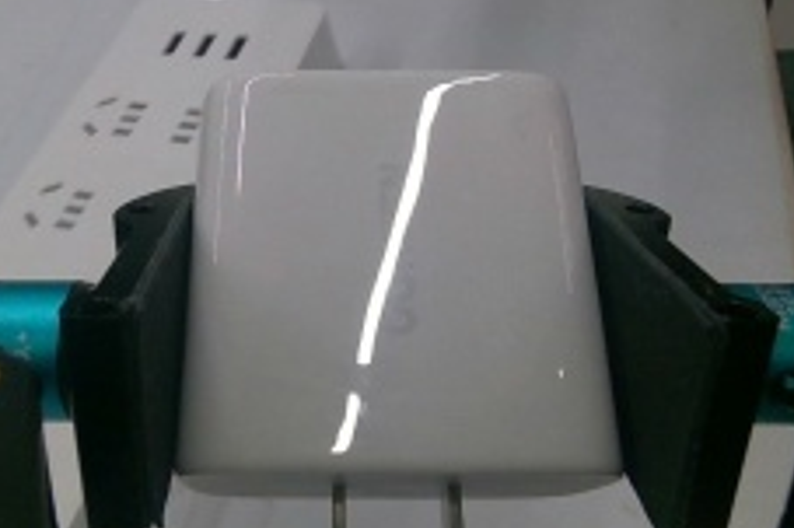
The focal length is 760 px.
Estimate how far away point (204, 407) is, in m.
0.090
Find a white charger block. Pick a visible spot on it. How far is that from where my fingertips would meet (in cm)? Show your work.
Where the fingertips would meet: at (379, 288), depth ≈ 11.4 cm
White charger block: at (400, 361), depth ≈ 8.9 cm
Forward = object depth − fingertip depth = 8.9 − 11.4 = -2.5 cm
Right of the fingertips ≈ 0.0 cm
Down from the fingertips ≈ 0.7 cm
Distance = √(forward² + right² + down²) = √((-2.5)² + 0.0² + 0.7²) = 2.6 cm
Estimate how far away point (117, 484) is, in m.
0.081
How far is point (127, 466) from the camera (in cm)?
8.0
